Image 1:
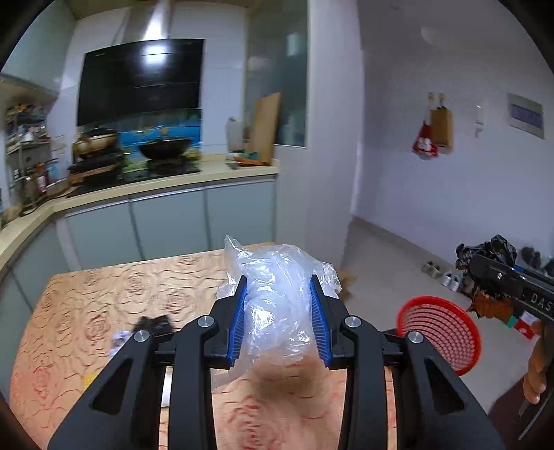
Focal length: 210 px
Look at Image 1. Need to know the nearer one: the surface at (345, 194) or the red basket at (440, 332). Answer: the red basket at (440, 332)
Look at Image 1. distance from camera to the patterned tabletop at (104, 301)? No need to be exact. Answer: Approximately 30 centimeters.
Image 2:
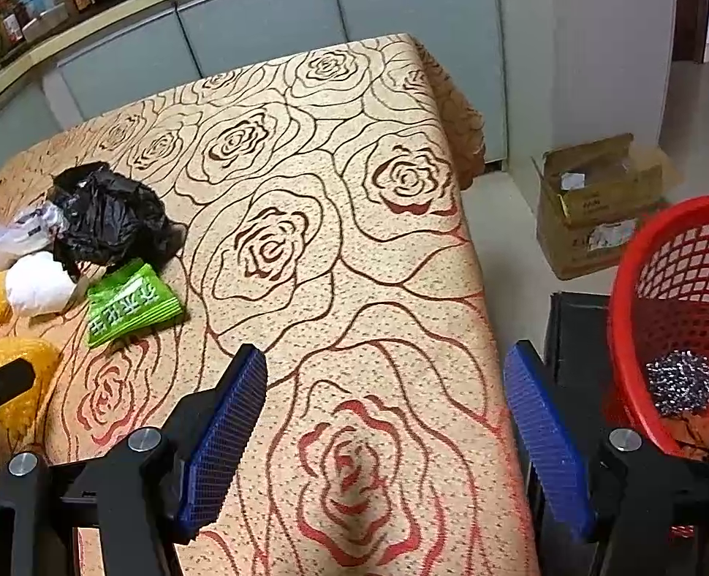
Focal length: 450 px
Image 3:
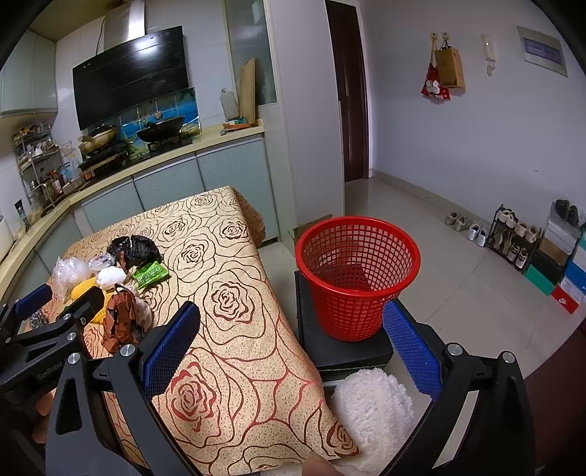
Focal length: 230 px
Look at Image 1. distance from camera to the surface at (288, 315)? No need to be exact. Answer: That's 10 centimeters.
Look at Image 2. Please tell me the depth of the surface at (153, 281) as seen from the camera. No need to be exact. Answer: 23 centimeters.
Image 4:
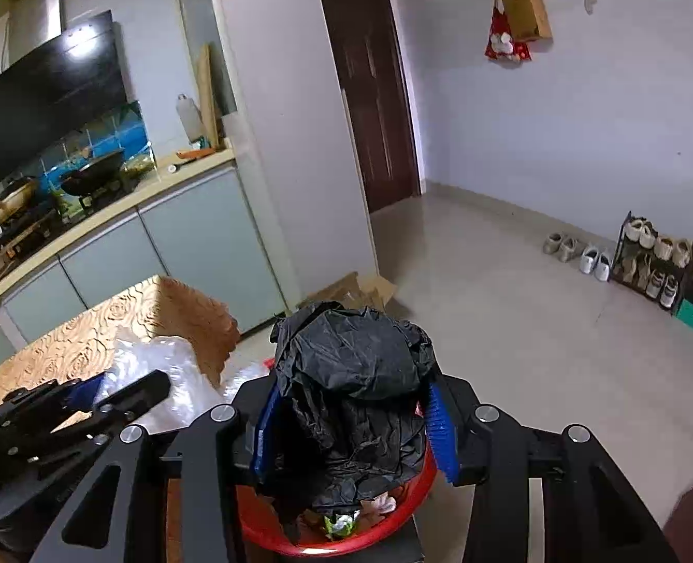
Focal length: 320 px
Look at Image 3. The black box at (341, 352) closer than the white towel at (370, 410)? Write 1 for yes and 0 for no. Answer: 0
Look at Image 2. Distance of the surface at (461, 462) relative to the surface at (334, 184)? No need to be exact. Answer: 19 centimeters
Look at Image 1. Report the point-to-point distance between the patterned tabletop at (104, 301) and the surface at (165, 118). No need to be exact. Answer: I get 127 centimeters.
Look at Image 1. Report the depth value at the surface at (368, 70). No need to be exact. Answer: That's 168 centimeters.
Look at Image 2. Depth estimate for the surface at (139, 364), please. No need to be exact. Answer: Depth: 22 centimeters.
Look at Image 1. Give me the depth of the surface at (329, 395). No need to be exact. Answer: The depth is 20 centimeters.
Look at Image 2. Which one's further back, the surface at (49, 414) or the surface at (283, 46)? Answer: The surface at (283, 46).
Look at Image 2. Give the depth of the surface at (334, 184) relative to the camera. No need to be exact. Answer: About 28 centimeters.
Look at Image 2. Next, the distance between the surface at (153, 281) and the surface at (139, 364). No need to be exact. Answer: It's about 5 centimeters.
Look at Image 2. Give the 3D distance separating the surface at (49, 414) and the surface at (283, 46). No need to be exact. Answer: approx 94 centimeters
